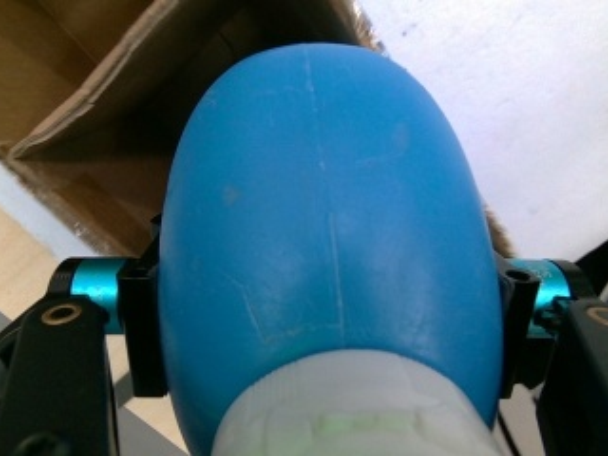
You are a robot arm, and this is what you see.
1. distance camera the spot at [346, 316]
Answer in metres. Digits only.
0.064
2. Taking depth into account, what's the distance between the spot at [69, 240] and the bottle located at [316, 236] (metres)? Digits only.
0.276
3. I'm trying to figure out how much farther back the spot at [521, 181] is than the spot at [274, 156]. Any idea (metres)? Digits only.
0.237
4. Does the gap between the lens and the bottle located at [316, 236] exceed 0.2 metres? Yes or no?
No
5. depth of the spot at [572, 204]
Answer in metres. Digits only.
0.319
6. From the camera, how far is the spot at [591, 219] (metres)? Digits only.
0.324
